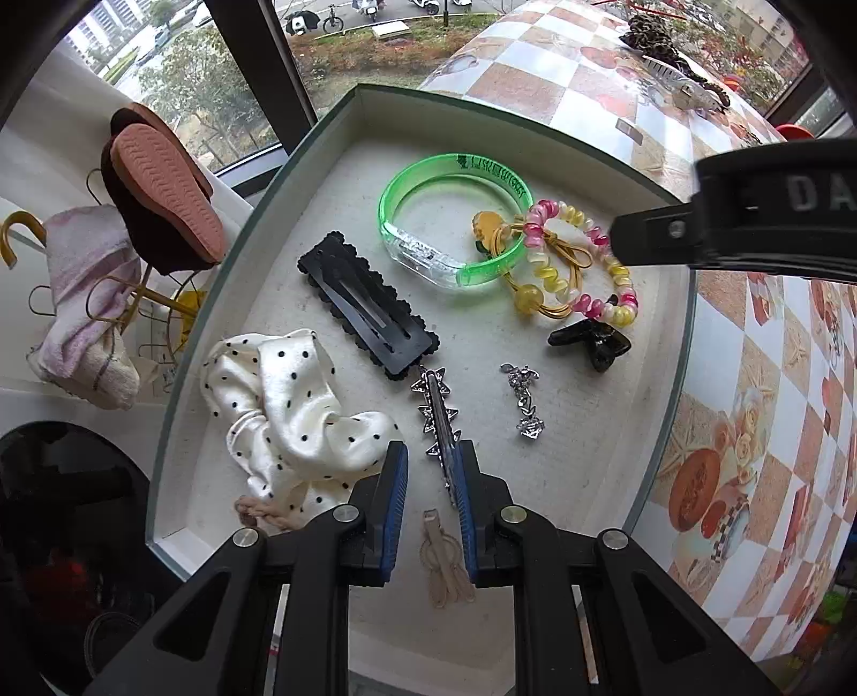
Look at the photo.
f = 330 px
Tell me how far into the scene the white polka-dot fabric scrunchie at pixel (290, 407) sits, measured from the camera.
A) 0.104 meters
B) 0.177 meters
A

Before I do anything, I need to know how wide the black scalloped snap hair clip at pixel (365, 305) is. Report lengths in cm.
2.9 centimeters.

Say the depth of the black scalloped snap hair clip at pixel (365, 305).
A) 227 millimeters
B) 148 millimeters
B

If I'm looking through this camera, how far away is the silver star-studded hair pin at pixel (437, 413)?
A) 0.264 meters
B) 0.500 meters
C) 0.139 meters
C

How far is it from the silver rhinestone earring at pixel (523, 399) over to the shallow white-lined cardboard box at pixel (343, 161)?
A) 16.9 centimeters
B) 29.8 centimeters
A

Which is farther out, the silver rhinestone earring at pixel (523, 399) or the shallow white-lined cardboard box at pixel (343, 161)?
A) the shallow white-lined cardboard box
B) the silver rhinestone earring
A

